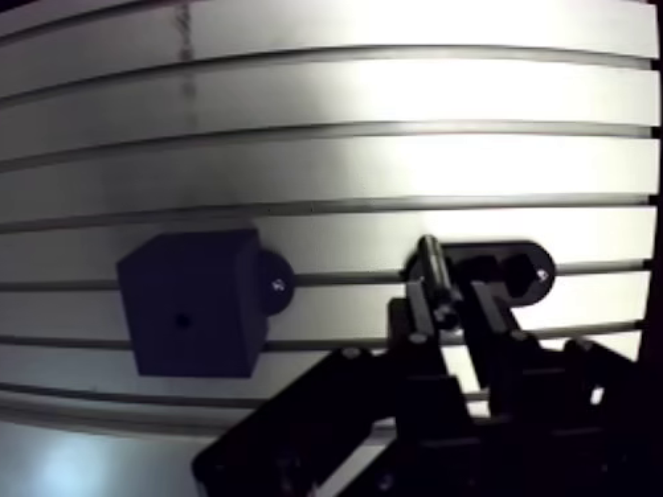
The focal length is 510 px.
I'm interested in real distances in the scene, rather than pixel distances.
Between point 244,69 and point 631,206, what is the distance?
0.286 m

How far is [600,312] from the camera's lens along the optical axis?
341mm

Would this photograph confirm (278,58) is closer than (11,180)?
Yes

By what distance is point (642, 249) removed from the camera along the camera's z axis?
32.5cm

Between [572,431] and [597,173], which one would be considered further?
[597,173]

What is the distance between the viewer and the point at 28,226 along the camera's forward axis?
1.169 feet

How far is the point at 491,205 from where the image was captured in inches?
13.01

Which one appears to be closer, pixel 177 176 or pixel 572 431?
pixel 572 431

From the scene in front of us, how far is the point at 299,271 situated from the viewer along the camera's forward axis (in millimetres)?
346

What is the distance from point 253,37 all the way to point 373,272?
17.8 centimetres

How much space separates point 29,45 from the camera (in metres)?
0.311

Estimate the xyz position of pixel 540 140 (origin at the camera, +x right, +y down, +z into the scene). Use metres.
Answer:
(0.138, -0.072, 0.311)

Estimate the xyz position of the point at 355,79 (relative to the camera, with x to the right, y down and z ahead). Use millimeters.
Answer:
(14, -107, 310)

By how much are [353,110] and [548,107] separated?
0.129 metres

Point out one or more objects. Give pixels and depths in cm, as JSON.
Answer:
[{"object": "dark cube block", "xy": [188, 317], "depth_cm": 28.9}]

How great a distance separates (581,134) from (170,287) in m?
0.284

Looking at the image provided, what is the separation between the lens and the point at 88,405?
39.2 centimetres

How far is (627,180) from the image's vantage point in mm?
313
